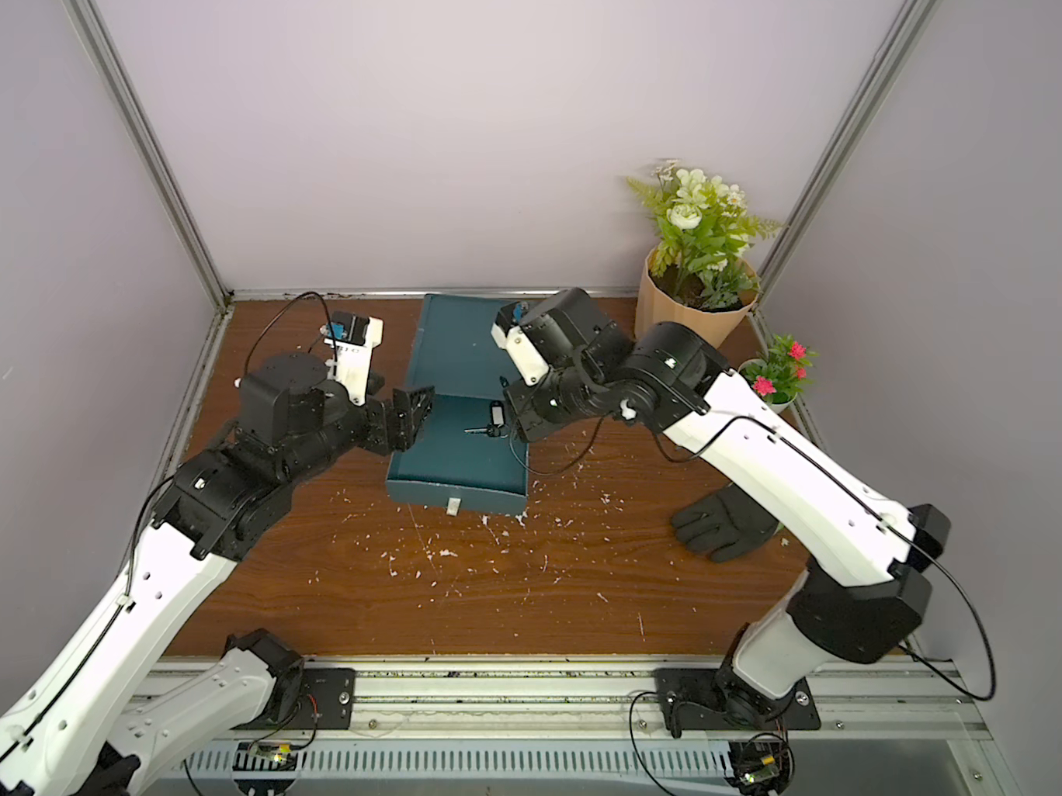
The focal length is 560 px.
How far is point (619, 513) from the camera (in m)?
0.919
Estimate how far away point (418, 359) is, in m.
0.839
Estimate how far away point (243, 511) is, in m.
0.443
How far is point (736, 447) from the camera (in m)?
0.435
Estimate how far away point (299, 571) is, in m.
0.872
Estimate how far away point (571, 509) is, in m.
0.921
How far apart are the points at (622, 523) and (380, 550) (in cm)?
39.2
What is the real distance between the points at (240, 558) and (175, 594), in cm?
5.7
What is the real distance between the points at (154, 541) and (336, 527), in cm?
49.7
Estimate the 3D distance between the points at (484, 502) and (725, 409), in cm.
36.4
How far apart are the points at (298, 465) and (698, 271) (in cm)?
80.9
